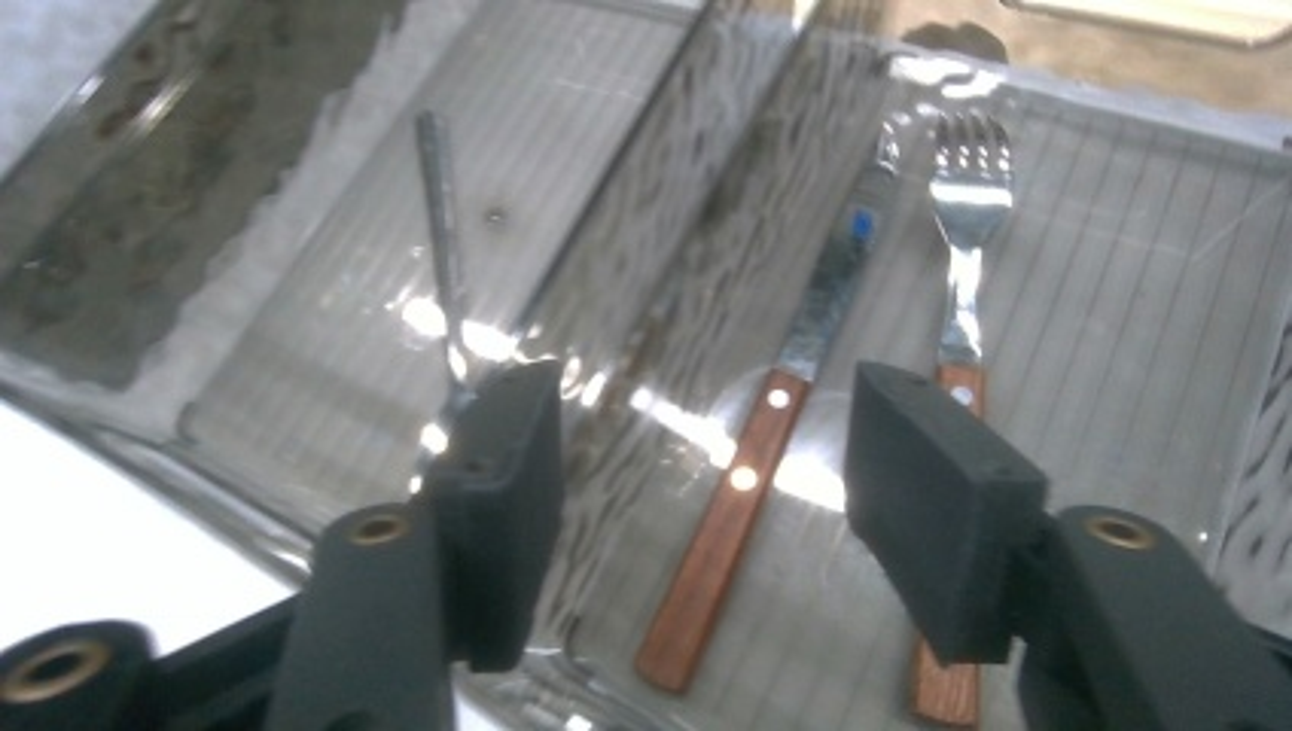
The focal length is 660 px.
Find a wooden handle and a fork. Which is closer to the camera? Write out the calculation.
Wooden handle: pixel (671, 650), depth ~ 18.8 cm
Fork: pixel (970, 184), depth ~ 23.5 cm
Compare the depths: 18.8 < 23.5
Answer: wooden handle
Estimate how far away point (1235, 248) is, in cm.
21.1
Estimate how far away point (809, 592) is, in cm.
19.3
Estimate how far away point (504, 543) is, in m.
0.069
